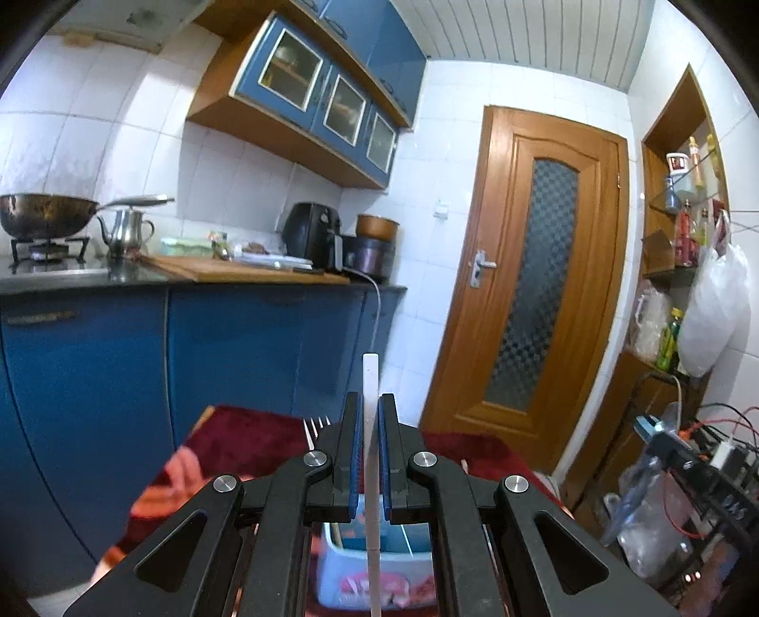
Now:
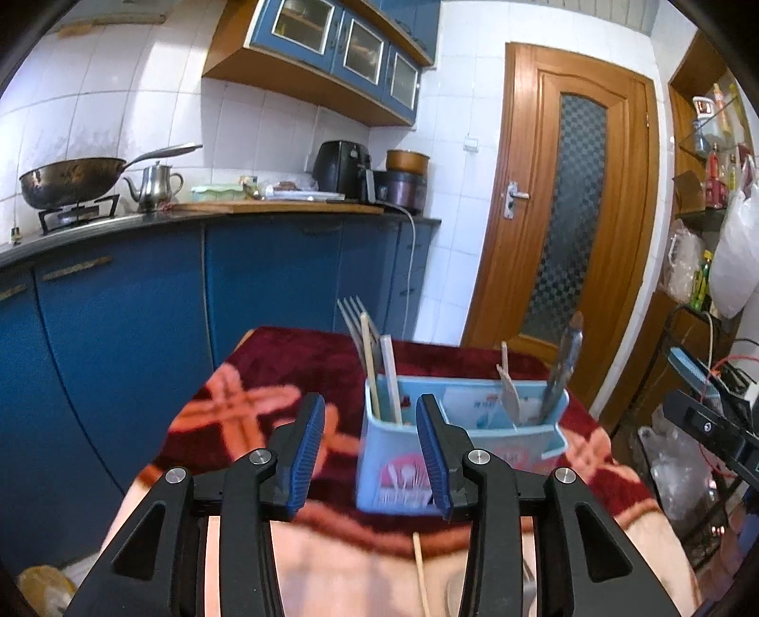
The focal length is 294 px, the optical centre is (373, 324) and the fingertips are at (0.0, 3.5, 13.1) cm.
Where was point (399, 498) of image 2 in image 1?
[359, 599]
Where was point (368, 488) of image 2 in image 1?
[329, 590]
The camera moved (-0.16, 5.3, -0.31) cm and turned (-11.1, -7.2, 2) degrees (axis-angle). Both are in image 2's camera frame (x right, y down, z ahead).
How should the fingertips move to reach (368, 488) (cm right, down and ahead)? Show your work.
In image 1: (329, 590)
Lens distortion: too large to triangulate
Estimated depth ≈ 20.9 cm
Right of the camera ≈ -0.4 cm
Down from the camera ≈ 13.1 cm
Offset = (right, down, depth) - fingertips = (-0.4, 13.1, 20.9) - (0.0, 3.5, 13.1) = (-0.4, 9.6, 7.8) cm
Between the fingers? no
